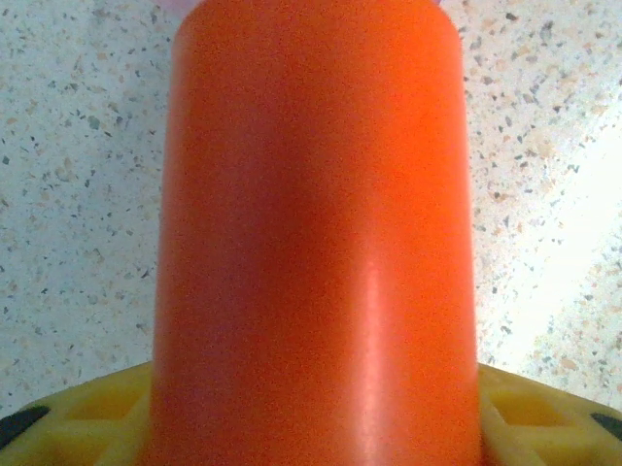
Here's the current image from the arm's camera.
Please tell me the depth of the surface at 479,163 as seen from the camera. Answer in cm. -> 12.6 cm
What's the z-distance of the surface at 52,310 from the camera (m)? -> 0.149 m
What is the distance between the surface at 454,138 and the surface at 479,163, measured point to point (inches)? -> 2.9 in
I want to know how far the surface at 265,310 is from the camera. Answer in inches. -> 2.0 in
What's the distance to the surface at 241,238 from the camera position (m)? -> 0.052 m
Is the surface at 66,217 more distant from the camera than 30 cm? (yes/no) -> No
